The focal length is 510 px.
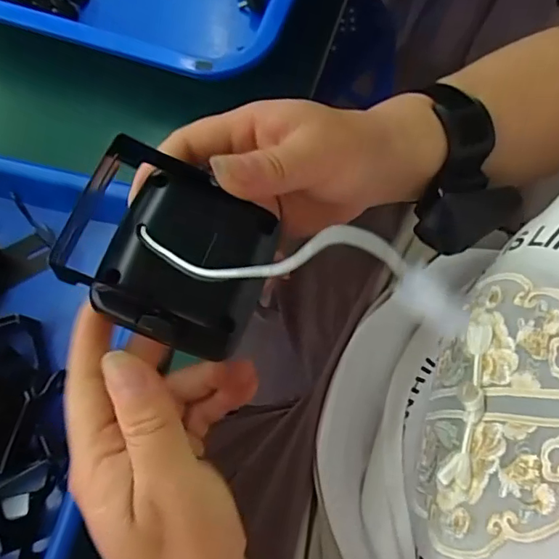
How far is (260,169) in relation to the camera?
0.216 metres

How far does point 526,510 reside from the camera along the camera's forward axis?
0.200 m

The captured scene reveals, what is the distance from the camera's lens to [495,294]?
0.259 meters

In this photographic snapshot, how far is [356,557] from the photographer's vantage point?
0.380m

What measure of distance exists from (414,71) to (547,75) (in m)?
0.939

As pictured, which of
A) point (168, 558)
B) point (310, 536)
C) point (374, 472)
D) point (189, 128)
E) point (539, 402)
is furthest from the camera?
point (310, 536)

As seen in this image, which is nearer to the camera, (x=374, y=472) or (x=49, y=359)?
(x=49, y=359)

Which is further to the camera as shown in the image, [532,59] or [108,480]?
[532,59]

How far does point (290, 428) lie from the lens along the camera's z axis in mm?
481

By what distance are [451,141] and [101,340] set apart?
21.1 centimetres

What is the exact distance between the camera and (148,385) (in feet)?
0.627

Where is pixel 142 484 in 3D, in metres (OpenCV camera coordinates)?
(-0.049, 0.074, 0.183)

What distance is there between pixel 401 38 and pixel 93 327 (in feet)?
3.643

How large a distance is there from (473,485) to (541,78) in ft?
0.790

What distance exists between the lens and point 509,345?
0.241m

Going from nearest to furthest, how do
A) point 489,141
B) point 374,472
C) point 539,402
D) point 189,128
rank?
point 539,402 → point 189,128 → point 489,141 → point 374,472

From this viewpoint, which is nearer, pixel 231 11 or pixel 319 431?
pixel 231 11

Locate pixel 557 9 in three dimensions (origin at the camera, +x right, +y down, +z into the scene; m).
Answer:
(0.560, -0.545, 1.031)

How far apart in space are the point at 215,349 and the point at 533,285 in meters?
0.151

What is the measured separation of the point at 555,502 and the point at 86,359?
19.3 cm

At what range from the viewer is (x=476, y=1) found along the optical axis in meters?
1.032

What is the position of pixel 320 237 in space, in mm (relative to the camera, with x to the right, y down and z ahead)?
(13, -13, 164)

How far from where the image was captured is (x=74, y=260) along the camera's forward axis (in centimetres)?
23.3
